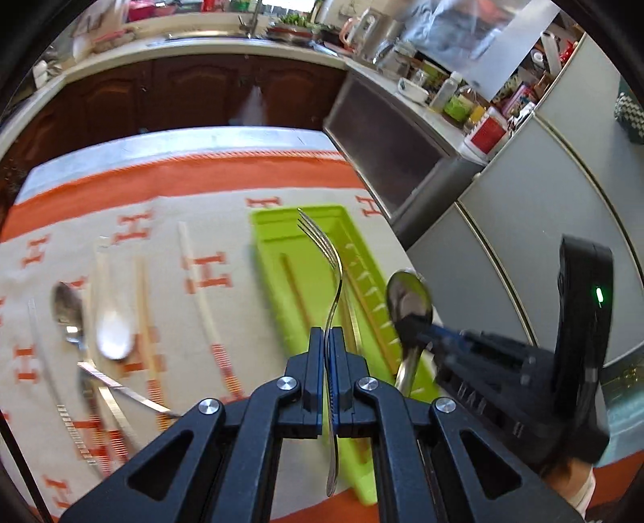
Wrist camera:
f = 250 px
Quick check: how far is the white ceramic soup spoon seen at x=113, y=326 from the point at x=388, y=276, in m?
0.330 metres.
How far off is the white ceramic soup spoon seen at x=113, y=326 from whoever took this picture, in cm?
17.1 centimetres.
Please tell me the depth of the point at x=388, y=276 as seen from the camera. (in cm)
32.3 centimetres.
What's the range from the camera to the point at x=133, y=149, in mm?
290 millimetres.
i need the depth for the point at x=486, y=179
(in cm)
46.5 centimetres.
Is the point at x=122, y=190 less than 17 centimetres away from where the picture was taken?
No.
